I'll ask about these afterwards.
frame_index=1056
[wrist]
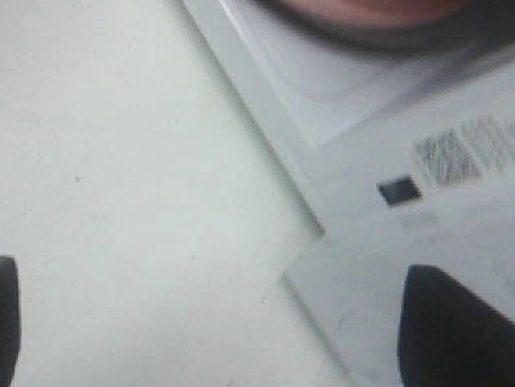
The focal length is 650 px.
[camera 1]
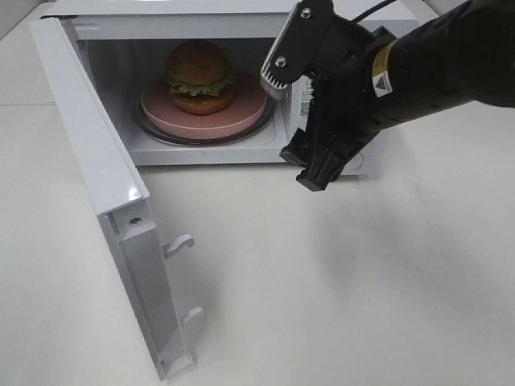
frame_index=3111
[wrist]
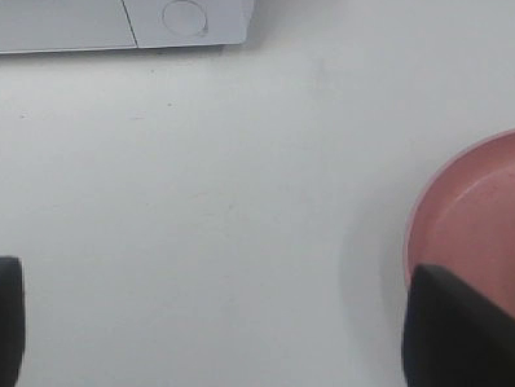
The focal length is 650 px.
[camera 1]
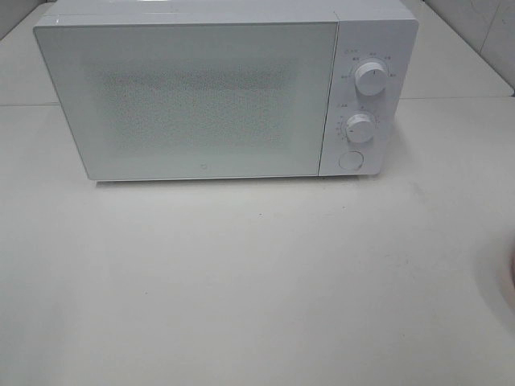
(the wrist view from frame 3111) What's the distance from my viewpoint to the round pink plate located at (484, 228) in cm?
39.3 cm
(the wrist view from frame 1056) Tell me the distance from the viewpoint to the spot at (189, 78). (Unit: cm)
33.6 cm
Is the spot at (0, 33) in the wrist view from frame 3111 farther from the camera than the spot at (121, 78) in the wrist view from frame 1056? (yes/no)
yes
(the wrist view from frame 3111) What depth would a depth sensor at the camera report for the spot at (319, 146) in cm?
45.9 cm
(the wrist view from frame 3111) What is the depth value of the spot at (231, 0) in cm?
47.7 cm
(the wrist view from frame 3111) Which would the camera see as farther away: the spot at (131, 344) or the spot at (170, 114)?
the spot at (170, 114)
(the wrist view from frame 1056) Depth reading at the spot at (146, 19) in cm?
33.2 cm
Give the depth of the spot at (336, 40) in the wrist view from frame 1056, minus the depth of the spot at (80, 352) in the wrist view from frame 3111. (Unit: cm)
-5.1 cm
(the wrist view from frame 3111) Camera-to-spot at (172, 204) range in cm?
44.3 cm
